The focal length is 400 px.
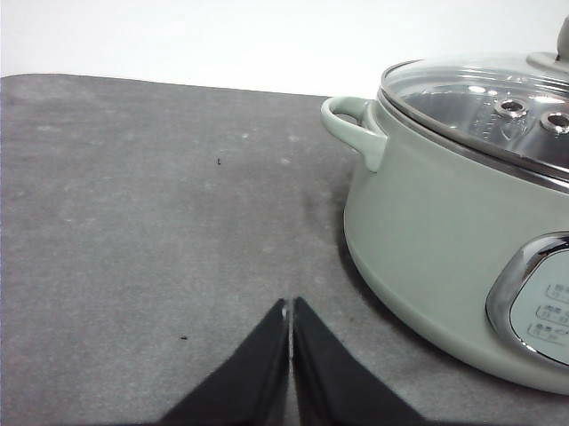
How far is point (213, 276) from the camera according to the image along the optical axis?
0.30 m

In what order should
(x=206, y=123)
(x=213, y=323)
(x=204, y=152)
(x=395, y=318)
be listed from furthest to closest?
(x=206, y=123) → (x=204, y=152) → (x=395, y=318) → (x=213, y=323)

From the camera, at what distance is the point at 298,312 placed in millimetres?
97

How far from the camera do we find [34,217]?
1.110 feet

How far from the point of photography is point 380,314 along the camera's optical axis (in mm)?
287

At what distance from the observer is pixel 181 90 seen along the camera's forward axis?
66.3 centimetres

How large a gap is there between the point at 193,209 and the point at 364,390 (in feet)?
1.08

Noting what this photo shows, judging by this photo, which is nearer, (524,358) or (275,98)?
(524,358)

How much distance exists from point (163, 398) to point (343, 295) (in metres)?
0.14

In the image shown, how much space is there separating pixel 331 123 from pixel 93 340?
0.647 ft

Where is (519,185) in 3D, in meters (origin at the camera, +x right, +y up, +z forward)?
(0.100, 0.012, 0.181)

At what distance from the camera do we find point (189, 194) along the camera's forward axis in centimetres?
39.5

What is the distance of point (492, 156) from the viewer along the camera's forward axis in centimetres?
18.7

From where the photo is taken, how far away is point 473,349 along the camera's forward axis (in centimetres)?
22.7

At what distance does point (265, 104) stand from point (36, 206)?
1.262 ft

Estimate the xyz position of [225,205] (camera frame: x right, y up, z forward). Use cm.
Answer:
(-6.8, 0.7, 38.7)

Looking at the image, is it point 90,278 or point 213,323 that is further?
point 90,278

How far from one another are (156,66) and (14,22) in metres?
0.21

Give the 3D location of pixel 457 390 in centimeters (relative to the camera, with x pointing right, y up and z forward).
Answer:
(9.6, -10.6, 24.1)

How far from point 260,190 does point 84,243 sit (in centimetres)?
16.9

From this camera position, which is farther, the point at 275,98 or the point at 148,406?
the point at 275,98

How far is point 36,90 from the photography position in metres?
0.59

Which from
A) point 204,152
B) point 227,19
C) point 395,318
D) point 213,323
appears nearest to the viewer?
point 213,323
